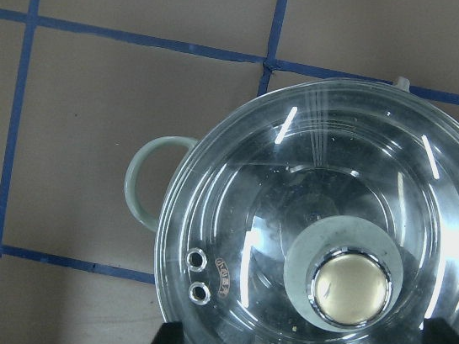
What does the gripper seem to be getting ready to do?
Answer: Probably grasp the lid's knob
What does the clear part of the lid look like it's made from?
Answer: It looks like it's made of glass.
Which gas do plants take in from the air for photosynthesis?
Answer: Carbon dioxide
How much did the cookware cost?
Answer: Can't tell from the photo
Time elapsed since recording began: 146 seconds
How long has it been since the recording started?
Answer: It has been 146 seconds since the recording began.
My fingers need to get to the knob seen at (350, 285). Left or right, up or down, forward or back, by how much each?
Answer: 29 mm to the right; 3 mm up; 43 mm forward
